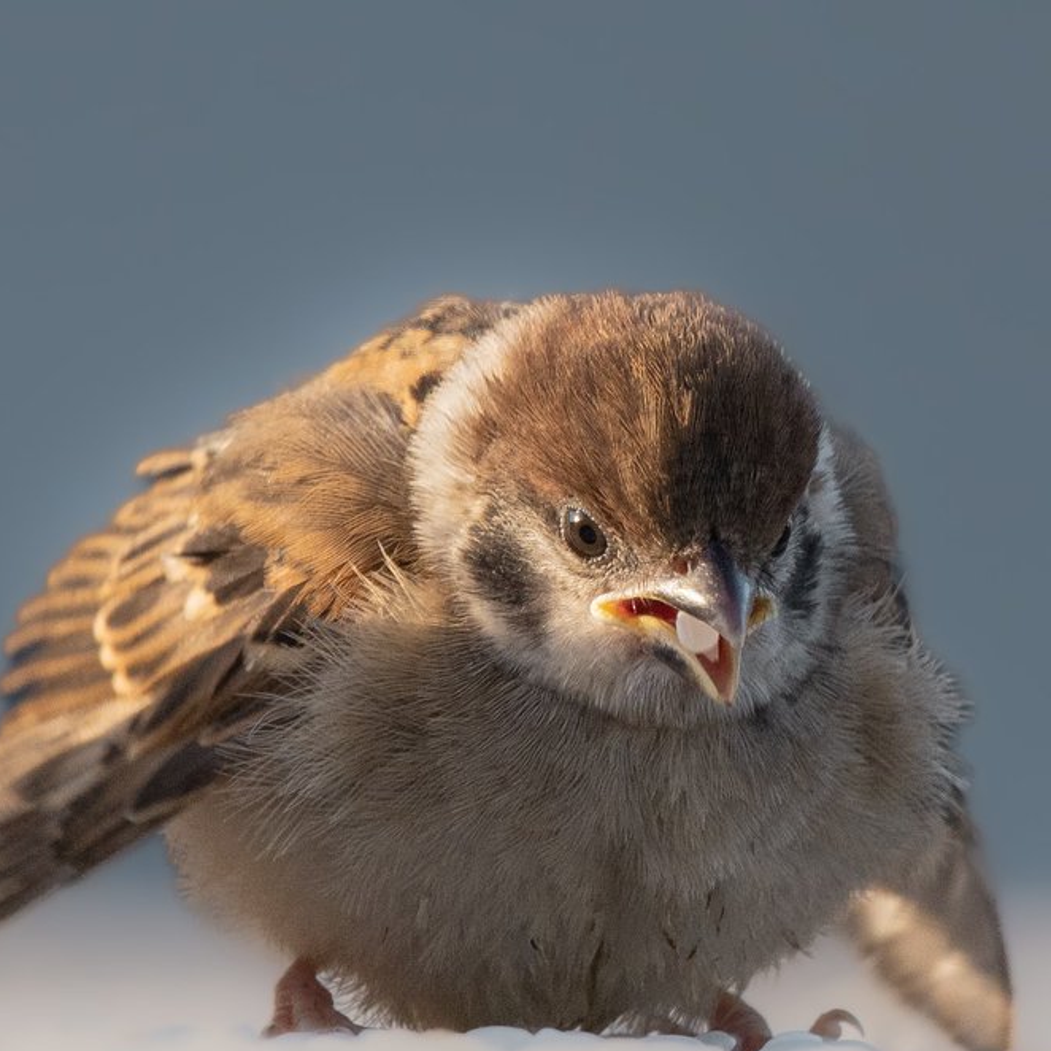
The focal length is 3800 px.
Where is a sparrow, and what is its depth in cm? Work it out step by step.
Pixel: (499, 691)
Edge pixels: (3, 719), (947, 681)
Size in pixels = √((947 − 3)² + (719 − 681)²) = 945 px
Real size ≈ 6.2 cm
Distance = focal length × real size / size in pixels = 3800 × 6.2 / 945 = 24.9 cm
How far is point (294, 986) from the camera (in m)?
0.262
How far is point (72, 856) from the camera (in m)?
0.245
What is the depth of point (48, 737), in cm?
25.8
